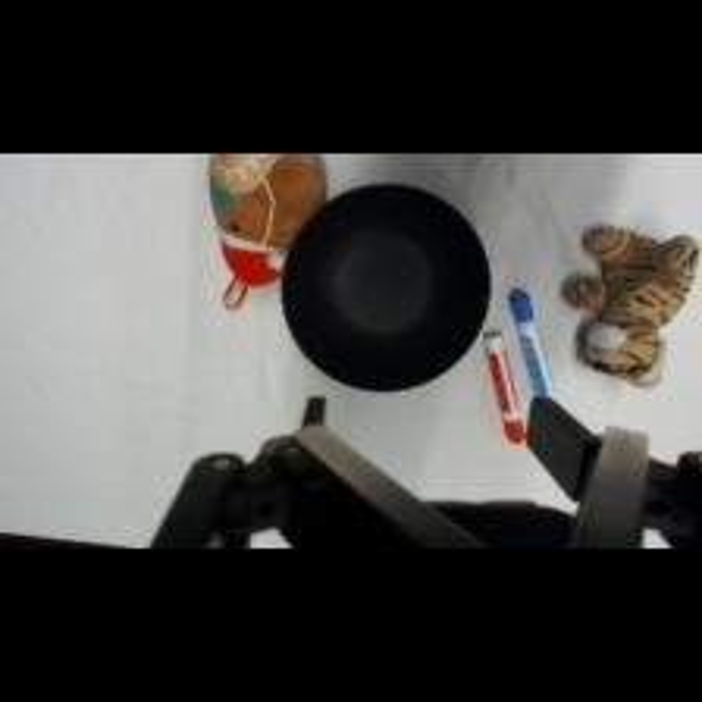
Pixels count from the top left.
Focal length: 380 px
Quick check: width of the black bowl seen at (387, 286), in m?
0.177 metres.
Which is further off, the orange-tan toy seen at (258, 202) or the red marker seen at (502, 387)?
The red marker.
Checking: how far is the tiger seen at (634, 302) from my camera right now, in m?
0.310 metres.
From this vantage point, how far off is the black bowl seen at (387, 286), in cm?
37.6 centimetres.
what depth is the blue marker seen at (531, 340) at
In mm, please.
372 millimetres.
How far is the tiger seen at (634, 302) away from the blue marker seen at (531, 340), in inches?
3.5 inches.
